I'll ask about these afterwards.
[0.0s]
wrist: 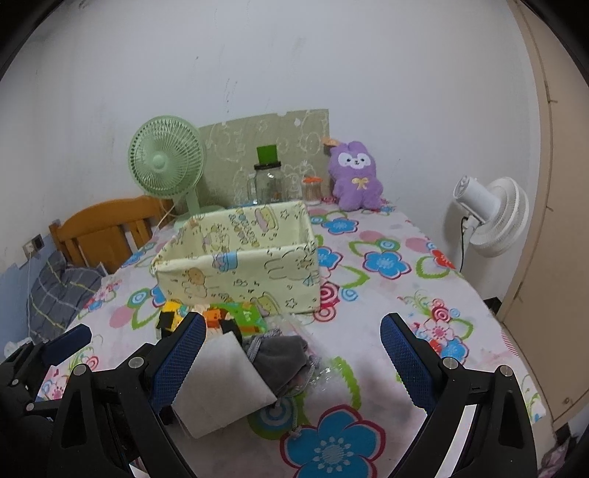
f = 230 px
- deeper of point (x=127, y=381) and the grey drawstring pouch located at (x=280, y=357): the grey drawstring pouch located at (x=280, y=357)
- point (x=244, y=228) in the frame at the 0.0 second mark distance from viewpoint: 37 cm
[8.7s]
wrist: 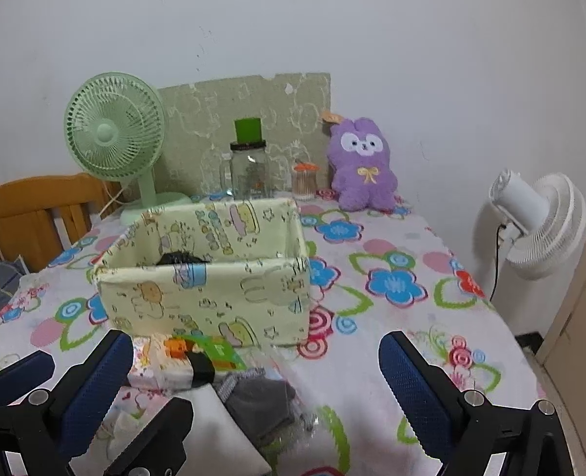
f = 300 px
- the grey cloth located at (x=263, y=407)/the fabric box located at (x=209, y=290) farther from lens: the fabric box
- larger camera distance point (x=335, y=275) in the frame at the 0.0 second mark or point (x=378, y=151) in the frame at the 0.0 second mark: point (x=378, y=151) in the frame at the 0.0 second mark
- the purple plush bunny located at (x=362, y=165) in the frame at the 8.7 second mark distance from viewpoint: 58 cm
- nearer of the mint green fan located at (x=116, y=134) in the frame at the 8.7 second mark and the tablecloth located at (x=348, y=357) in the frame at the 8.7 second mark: the tablecloth
